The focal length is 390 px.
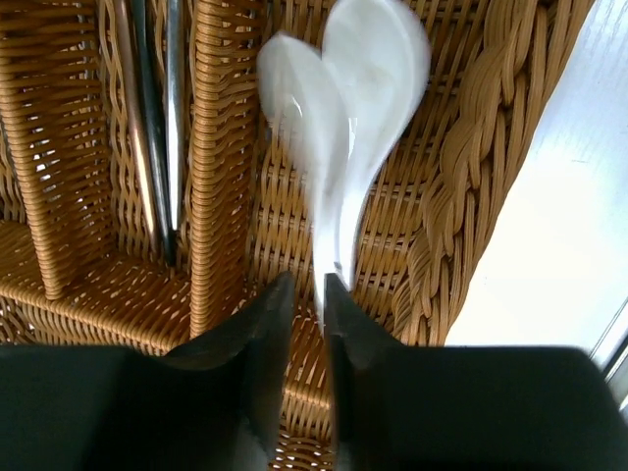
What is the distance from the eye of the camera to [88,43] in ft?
0.586

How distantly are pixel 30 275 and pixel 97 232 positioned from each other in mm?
43

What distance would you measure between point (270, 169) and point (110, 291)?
114 mm

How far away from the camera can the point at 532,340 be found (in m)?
0.206

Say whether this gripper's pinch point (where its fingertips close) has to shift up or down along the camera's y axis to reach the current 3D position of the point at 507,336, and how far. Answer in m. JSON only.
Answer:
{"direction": "down", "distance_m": 0.037}

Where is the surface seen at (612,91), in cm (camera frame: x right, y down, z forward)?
(11.4, -5.6, 15.0)

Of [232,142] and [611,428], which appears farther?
[232,142]

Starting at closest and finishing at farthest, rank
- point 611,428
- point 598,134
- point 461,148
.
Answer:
point 611,428, point 461,148, point 598,134

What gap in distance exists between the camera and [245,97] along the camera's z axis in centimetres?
15.4

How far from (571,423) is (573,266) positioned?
0.607 ft

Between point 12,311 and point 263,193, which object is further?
point 12,311

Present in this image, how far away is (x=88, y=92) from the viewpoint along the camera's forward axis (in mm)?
187

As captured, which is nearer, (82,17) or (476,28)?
(476,28)

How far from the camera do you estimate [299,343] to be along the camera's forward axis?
0.677 feet

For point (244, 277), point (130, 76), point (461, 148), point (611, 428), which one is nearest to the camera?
point (611, 428)

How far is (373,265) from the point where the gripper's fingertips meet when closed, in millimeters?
62

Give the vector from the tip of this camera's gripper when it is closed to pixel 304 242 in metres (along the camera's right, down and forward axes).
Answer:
(-0.004, -0.014, 0.057)

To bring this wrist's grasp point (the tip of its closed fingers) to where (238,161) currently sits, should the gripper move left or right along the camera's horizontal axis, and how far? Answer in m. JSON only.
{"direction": "left", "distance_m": 0.031}

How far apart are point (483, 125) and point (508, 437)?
0.104 metres

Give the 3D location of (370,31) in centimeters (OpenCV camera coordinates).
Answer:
(1.8, -7.4, 14.0)

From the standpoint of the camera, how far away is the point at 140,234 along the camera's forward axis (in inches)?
9.13

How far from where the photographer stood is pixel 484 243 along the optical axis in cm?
12.9

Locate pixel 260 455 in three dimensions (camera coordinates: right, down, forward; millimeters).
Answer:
(-13, 45, 78)

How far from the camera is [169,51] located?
0.175 m

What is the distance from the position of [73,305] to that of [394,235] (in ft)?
0.558

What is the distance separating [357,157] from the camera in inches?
6.35

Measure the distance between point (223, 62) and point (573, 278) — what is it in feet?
0.606
